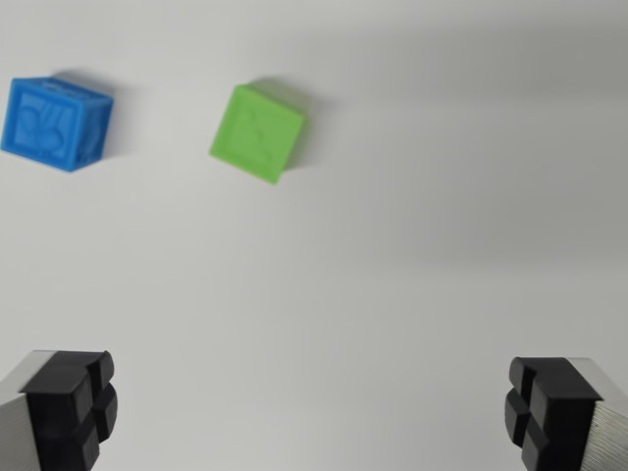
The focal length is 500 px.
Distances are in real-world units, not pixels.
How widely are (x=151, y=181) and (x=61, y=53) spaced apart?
118 mm

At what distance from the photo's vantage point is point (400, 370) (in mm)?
478

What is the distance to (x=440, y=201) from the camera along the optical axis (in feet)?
1.397

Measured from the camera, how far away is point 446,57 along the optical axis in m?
0.390

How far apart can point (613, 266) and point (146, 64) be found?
0.431 m

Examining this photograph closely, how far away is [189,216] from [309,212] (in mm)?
104

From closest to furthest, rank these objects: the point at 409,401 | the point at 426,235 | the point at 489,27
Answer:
the point at 489,27 < the point at 426,235 < the point at 409,401

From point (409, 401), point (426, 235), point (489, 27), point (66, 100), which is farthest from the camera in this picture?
point (409, 401)

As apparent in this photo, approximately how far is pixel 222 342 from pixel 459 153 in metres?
0.275

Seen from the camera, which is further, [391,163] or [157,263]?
[157,263]

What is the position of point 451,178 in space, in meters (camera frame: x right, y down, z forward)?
(0.109, -0.050, 0.420)

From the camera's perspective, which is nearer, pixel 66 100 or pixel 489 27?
pixel 66 100

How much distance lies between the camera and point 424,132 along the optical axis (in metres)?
0.408

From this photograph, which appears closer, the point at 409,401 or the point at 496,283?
the point at 496,283

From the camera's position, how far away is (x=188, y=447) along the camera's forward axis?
20.04 inches

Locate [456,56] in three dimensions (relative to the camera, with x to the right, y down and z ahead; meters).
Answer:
(0.105, -0.141, 0.390)

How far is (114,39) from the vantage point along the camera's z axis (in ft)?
1.278

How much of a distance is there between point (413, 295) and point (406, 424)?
140mm

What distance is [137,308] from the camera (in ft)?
1.513

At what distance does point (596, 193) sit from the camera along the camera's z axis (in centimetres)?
42.3

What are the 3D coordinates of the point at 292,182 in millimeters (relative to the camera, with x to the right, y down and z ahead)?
(-25, -47, 422)

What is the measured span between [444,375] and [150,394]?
0.939 ft

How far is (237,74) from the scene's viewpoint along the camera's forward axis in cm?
39.6
